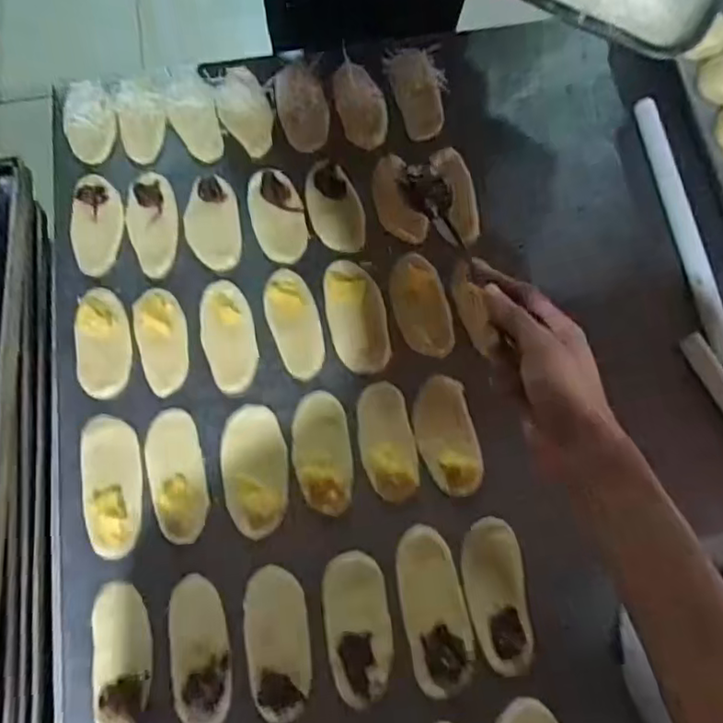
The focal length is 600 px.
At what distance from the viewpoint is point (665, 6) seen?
20.85 inches

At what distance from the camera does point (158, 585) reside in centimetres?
53.0

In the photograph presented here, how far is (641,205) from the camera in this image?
0.623m

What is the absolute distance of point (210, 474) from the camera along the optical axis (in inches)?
21.78

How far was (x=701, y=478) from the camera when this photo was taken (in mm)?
553

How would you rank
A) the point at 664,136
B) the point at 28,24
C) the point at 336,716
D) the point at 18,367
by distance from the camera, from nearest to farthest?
the point at 336,716 → the point at 18,367 → the point at 664,136 → the point at 28,24

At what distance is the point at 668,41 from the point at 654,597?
46.9 cm

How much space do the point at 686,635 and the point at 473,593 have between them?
8.90 inches

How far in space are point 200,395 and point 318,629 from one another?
236 millimetres

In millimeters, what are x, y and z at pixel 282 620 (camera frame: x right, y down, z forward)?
(-68, 222, 519)

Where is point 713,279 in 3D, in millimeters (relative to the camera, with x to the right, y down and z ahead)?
(343, -80, 590)

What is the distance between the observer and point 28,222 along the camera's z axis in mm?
600

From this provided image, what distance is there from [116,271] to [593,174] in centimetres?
50.4

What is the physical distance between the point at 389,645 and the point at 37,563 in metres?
0.324

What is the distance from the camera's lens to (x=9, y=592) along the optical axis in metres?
0.499

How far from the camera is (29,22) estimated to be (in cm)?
169.5

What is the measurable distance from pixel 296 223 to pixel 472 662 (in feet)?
1.460

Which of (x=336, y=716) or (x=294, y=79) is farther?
(x=294, y=79)

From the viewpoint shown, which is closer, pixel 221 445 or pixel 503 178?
pixel 221 445

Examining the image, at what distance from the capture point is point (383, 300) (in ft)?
1.977

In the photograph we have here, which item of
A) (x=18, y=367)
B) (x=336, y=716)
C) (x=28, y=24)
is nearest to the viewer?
(x=336, y=716)

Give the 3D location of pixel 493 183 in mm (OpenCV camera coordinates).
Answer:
(141, -190, 647)

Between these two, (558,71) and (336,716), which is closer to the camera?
(336,716)
